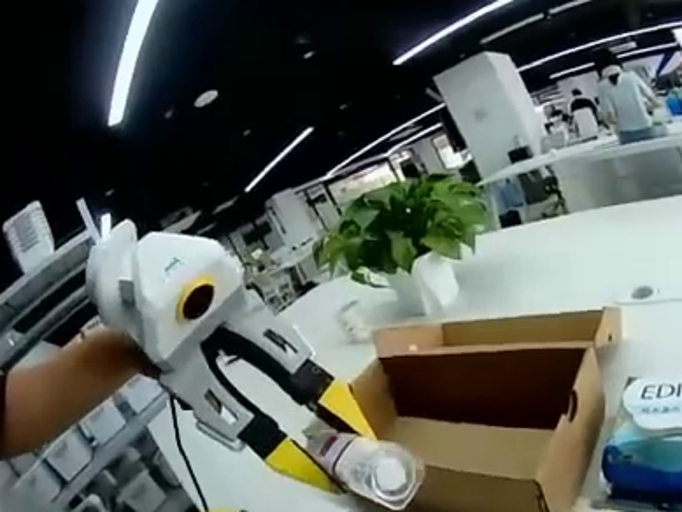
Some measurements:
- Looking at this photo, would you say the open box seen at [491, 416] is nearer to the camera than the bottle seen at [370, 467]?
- No.
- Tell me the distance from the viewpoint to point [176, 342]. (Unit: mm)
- 192 millimeters.
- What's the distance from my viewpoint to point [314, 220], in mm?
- 6164 millimeters.
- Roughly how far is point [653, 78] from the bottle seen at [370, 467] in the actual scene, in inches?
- 247.4 inches.
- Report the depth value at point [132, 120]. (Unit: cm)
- 306.0 centimeters.
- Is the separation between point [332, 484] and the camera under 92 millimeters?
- No.
